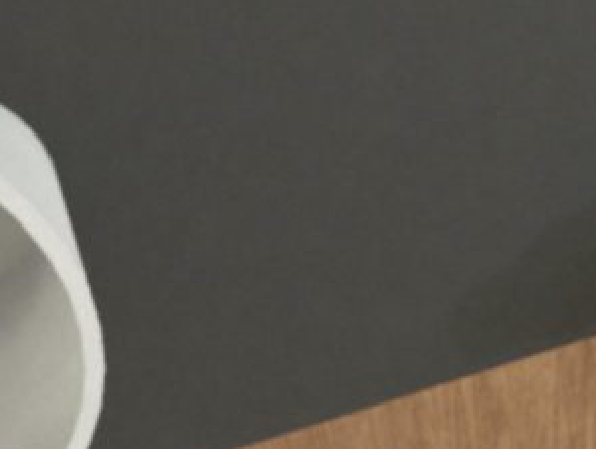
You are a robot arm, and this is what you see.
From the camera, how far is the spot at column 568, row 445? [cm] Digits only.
129.4
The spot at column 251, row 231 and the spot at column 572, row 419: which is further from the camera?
spot at column 572, row 419
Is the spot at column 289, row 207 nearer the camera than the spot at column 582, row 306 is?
Yes.
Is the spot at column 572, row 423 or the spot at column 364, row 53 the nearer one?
spot at column 364, row 53
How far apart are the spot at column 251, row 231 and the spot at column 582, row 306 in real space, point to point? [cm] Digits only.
13.2
